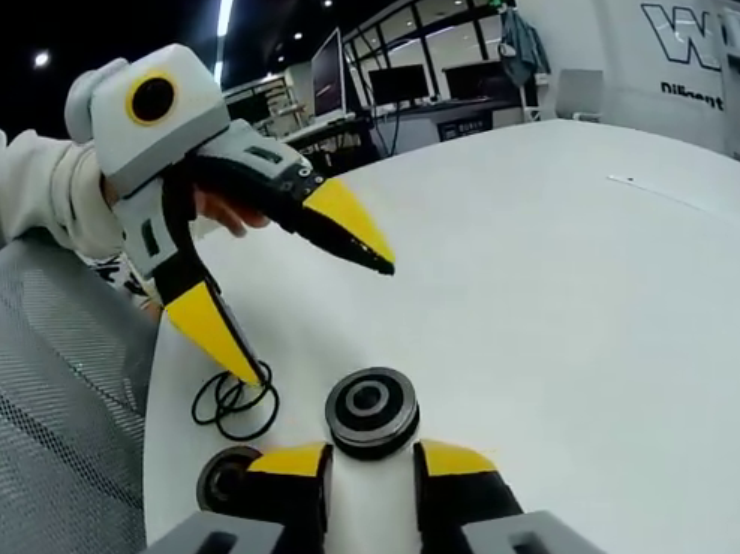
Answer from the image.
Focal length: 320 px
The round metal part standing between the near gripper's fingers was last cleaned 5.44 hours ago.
- What's the depth of point (204, 352) in this frame? Round it.
- About 23 centimetres
- Please determine whether point (514, 240) is closer to the camera than point (631, 328). Return a boolean.
- False
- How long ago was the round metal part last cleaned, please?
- 5.44 hours ago
- Quick sanity check: the wheel at (373, 409) more than 30 centimetres out from the camera? Return a boolean.
- False
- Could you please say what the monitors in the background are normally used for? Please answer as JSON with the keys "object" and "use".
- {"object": "monitor", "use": "displaying images and text from a computer"}
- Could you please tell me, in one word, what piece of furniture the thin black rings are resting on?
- Table
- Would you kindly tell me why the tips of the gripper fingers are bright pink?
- The tips of the gripper fingers are actually yellow, not pink.
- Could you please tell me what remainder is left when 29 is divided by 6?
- A remainder of 5
